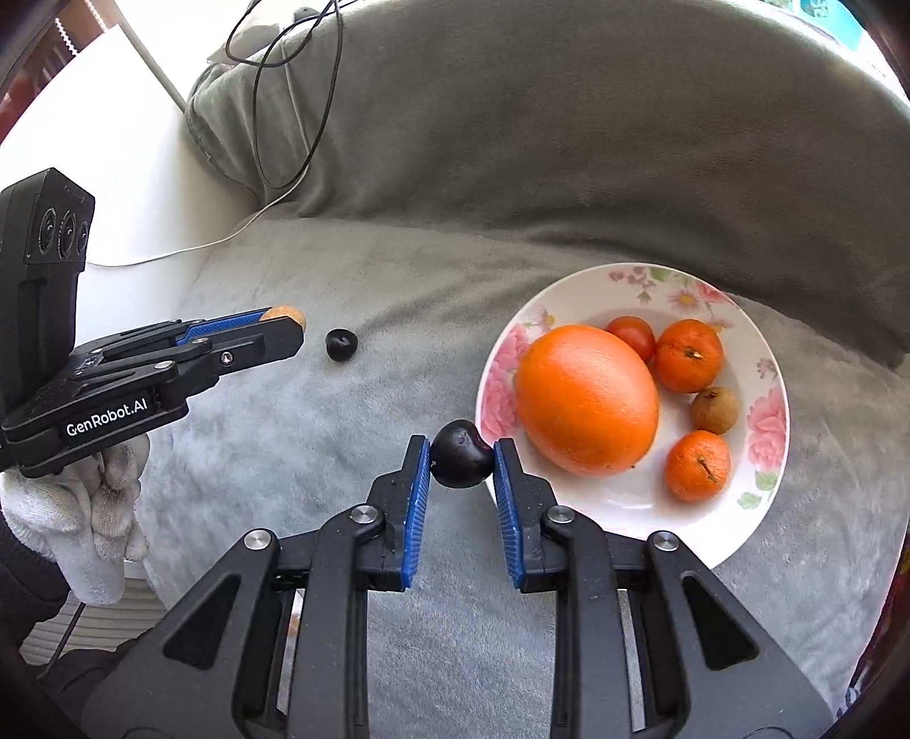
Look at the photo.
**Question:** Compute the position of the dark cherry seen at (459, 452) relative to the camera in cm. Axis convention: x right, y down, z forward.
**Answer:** [0.1, 3.1, 11.2]

